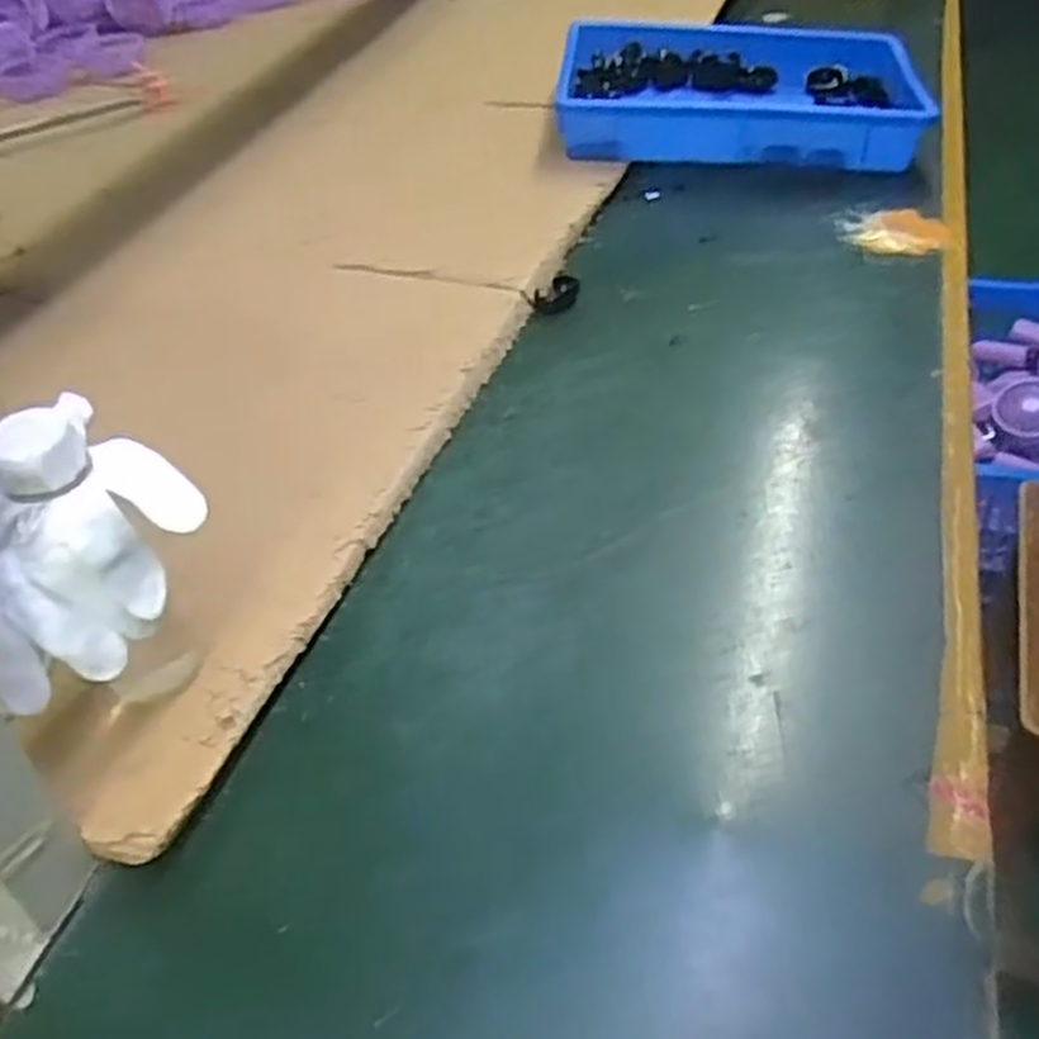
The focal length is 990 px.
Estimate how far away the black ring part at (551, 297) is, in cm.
83.4
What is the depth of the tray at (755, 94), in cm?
101.8
